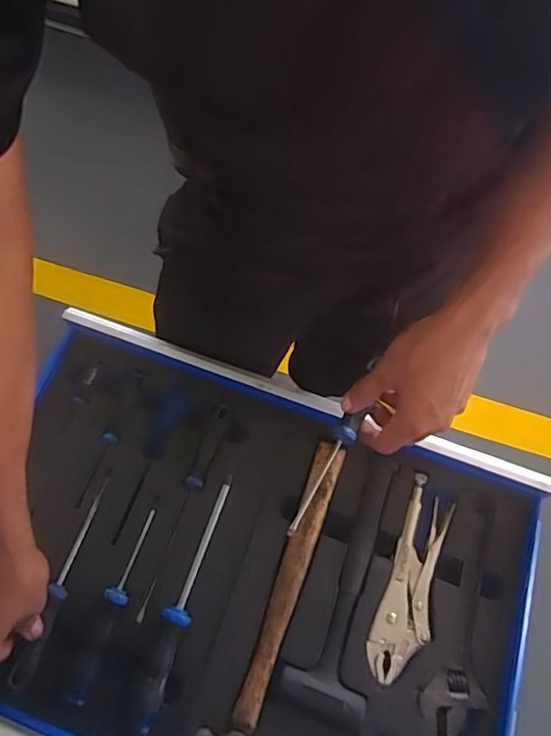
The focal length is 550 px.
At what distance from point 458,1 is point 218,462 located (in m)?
0.502

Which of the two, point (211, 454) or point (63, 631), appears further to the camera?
point (211, 454)

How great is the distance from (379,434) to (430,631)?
0.788 ft

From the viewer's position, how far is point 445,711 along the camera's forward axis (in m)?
0.566

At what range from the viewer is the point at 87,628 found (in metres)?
0.562

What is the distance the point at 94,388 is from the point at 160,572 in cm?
22.5

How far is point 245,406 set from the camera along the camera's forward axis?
2.171ft

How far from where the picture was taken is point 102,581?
1.909 ft

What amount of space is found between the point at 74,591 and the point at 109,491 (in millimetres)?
105

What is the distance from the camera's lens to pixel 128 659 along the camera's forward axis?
55.7 centimetres

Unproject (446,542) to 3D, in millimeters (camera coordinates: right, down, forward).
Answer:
(189, 193, 627)

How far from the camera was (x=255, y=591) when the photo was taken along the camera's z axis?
0.591m

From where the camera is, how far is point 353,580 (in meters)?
0.604

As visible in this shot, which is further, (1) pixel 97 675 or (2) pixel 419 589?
(2) pixel 419 589

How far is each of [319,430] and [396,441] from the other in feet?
0.580

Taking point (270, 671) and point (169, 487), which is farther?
point (169, 487)

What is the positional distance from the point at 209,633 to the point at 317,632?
0.365ft

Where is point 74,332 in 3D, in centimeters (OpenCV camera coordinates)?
(-24.4, -4.4, 66.0)

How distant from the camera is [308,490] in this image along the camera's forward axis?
633mm

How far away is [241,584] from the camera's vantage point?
59.2 centimetres

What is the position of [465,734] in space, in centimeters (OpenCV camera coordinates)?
(18.6, 36.0, 56.0)
